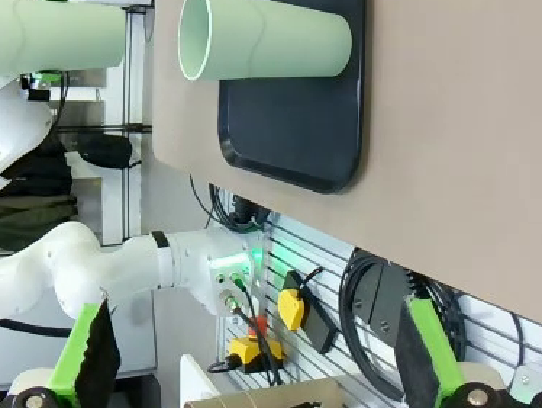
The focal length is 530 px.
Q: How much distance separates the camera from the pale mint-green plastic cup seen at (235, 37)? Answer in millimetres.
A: 448 millimetres
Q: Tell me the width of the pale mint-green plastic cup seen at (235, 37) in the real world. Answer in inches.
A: 2.9 inches
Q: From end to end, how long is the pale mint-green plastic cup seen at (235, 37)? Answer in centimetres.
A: 17.1 centimetres
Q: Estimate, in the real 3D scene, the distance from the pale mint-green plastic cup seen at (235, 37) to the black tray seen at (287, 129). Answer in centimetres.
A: 21.0 centimetres
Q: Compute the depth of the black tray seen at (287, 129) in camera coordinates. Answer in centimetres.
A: 63.8 centimetres
